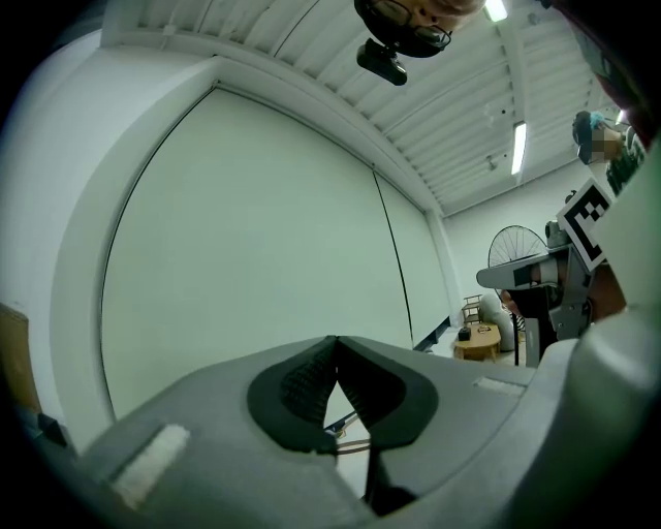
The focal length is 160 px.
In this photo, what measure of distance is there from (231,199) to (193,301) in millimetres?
421

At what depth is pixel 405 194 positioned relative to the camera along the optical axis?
7.346ft

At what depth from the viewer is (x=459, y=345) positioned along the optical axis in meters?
1.244

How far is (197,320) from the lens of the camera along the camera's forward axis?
1.267 feet

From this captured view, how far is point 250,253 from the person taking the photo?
1.838 feet

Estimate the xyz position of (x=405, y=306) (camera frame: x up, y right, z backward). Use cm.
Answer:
(-35.3, 60.4, -118.8)

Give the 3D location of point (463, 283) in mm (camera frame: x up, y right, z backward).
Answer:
(-415, 2709, -2647)

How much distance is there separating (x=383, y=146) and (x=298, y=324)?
2027 mm

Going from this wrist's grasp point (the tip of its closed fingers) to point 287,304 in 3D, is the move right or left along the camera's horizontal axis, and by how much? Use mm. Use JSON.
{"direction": "left", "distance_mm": 184}

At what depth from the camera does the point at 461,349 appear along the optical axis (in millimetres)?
1211

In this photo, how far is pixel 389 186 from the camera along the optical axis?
73.48 inches

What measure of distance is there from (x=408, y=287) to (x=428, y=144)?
198.5 centimetres

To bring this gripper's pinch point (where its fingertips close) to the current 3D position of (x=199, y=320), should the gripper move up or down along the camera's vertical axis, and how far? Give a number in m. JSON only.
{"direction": "down", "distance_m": 0.129}

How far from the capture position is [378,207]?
1405 mm

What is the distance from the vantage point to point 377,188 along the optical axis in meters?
1.546

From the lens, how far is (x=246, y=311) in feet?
1.619

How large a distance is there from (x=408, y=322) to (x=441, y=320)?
1056 mm

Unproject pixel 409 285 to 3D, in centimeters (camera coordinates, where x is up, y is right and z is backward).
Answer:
(-20.4, 71.4, -134.0)

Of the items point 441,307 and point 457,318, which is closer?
point 441,307

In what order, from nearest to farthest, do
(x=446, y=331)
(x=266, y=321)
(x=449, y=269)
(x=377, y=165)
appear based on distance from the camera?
(x=266, y=321)
(x=377, y=165)
(x=446, y=331)
(x=449, y=269)

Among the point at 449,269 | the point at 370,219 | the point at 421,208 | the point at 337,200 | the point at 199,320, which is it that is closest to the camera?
the point at 199,320

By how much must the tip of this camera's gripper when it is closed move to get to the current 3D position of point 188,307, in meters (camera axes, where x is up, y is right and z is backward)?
(-0.085, -0.460, -0.270)

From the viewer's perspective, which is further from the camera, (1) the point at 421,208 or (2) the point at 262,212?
(1) the point at 421,208

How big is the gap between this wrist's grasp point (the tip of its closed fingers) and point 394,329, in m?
1.069

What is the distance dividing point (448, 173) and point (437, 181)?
25.6 centimetres

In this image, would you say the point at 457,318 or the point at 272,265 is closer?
the point at 272,265

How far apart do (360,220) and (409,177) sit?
5.054 ft
